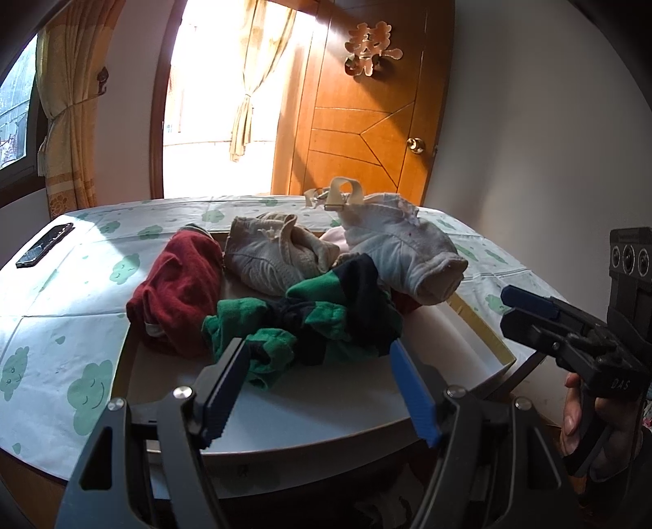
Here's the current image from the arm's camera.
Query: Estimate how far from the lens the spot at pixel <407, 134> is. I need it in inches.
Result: 33.2 in.
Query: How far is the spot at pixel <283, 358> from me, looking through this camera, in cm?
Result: 12.9 cm.
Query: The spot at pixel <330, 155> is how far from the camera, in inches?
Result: 44.9 in.
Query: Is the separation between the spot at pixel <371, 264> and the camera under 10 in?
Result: Yep.
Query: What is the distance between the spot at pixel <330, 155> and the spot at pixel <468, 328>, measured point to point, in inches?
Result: 44.6 in.
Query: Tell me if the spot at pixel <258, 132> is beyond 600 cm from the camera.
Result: Nope.
